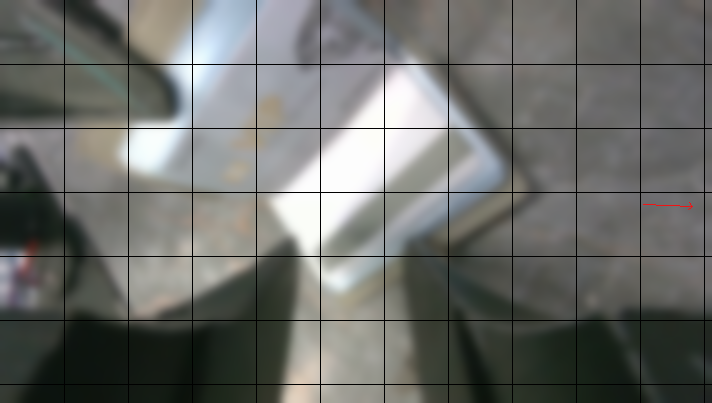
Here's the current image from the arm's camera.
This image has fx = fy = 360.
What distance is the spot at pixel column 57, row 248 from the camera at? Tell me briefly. Estimated at 34.1 centimetres.
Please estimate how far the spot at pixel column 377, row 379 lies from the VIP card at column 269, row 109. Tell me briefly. Straight line: 13.2 centimetres.
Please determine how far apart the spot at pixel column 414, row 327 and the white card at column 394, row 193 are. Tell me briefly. Around 5.2 centimetres.
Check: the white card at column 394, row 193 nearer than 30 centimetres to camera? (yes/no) Yes.
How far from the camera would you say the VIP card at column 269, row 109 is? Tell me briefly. 13.1 centimetres or so.
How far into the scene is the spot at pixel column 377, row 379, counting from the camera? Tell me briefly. Maybe 17.2 centimetres.
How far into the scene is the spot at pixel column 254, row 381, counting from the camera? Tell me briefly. Roughly 8.2 centimetres from the viewpoint.
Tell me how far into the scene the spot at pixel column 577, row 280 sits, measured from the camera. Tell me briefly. Somewhere near 13.1 centimetres.
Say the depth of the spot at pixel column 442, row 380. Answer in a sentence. It's roughly 8.3 centimetres from the lens.
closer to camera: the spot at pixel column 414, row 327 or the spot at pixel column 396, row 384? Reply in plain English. The spot at pixel column 414, row 327, by the look of it.
